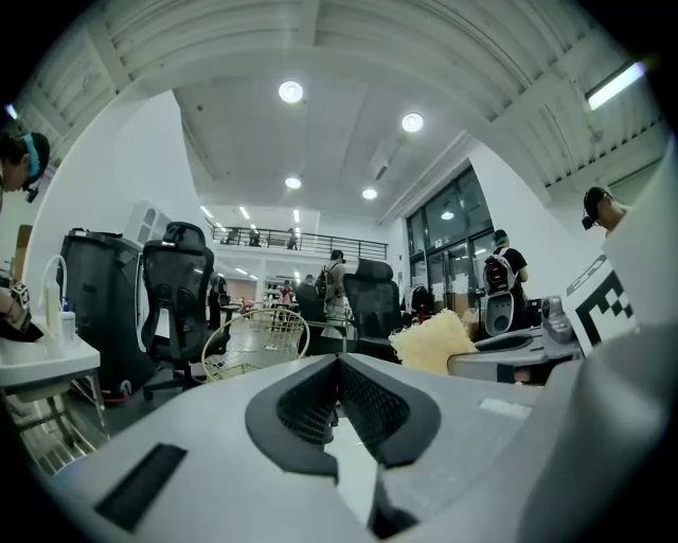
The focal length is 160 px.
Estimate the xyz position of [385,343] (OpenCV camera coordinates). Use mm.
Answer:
(192, 278, 604)

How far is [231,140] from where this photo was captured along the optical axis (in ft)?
12.140

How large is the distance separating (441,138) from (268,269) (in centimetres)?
718.7

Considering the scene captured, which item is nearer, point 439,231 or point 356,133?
point 356,133

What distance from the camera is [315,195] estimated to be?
20.274 feet

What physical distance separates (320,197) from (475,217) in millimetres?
5562

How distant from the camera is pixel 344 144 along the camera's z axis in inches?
166.78

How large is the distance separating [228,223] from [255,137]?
3.599 metres

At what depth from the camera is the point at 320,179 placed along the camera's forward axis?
5.540m

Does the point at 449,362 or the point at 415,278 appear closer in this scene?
the point at 449,362

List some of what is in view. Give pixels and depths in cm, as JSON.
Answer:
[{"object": "sponge", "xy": [434, 342], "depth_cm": 15.5}]

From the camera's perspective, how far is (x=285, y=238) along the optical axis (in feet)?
20.490

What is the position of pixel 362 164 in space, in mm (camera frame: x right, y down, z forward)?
(873, -3785, 4873)

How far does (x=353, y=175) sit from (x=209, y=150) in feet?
17.322

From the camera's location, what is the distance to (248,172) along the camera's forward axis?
4.952 m

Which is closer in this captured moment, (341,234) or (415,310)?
(415,310)

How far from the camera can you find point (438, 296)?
178.42 inches

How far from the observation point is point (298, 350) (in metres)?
1.157
